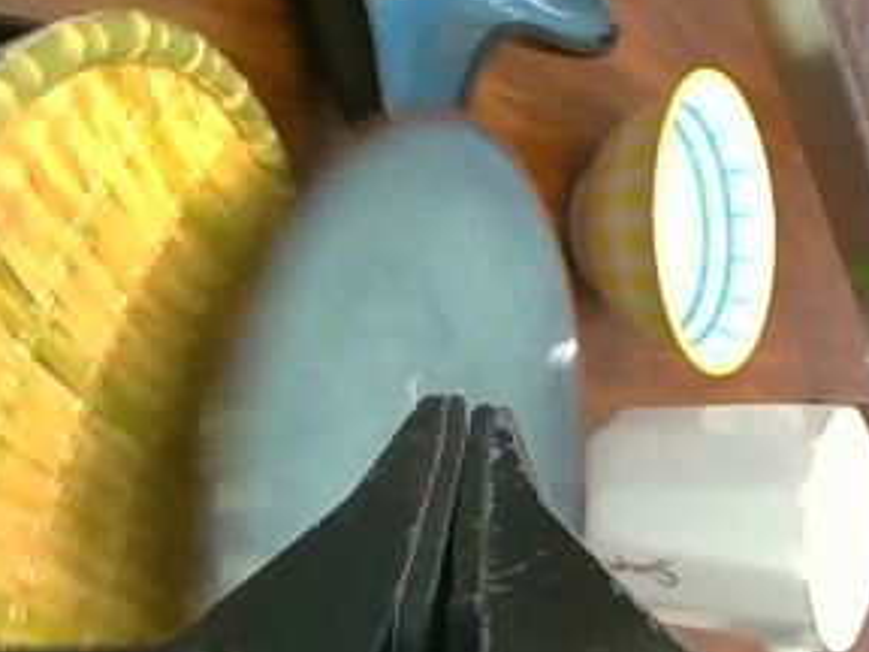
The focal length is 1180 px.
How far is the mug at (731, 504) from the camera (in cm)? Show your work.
Physical size ~ 7.8 cm
Edge pixels: (731, 405), (731, 632)
Size in pixels = 632 - 405 = 227 px
Distance = focal length * physical size / size in pixels = 1180 * 7.8 / 227 = 40.5 cm
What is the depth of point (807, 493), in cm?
38.3
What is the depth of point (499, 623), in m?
0.079
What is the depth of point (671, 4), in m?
0.575
